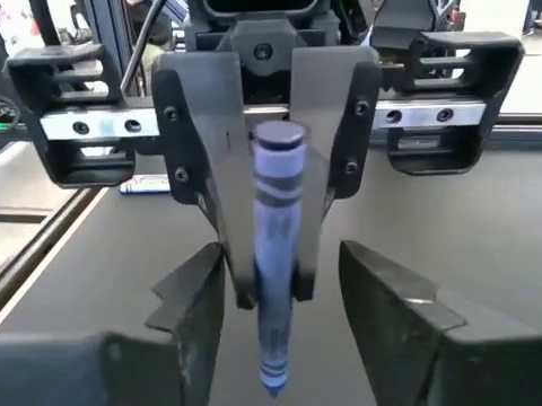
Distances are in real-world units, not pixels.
How far apart, point to point, are pixel [262, 79] and pixel [384, 209]?
around 10.1 inches

For pixel [262, 79] and pixel [132, 213], whose distance to the camera is larger?
pixel [132, 213]

What's the distance between pixel [496, 222] and pixel [463, 243]?
around 1.9 inches

distance pixel [158, 197] and pixel [37, 176]
around 83.9 inches

What's the z-distance of pixel [384, 209] from the camera?
around 13.9 inches

Could you figure out which of pixel [463, 243] and pixel [37, 176] is farther away?
pixel [37, 176]

Depth of pixel [158, 197] from the viewer?
around 14.6 inches

